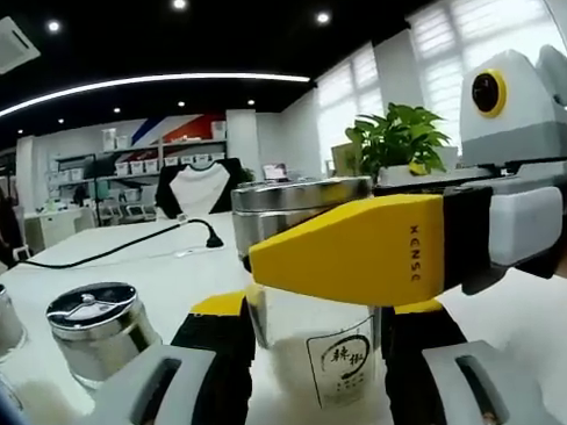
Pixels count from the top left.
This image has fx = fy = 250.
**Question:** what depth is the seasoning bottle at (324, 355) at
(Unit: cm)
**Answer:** 8.0

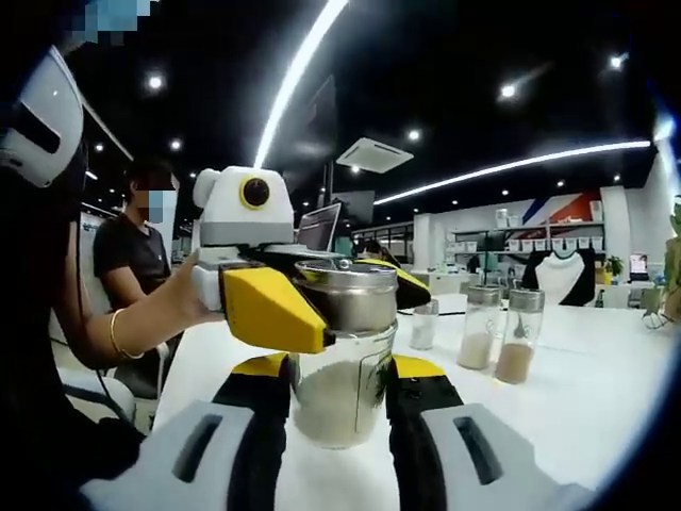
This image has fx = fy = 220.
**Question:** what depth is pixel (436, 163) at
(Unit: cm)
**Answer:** 366.1

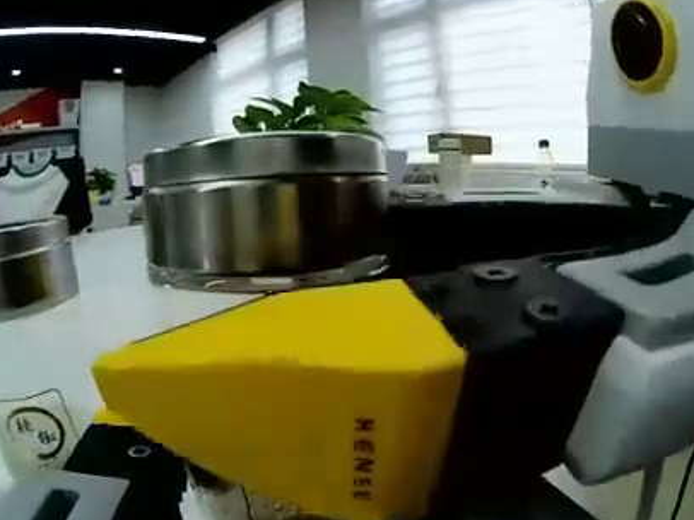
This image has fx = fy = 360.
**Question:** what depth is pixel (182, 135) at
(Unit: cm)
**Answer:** 446.6

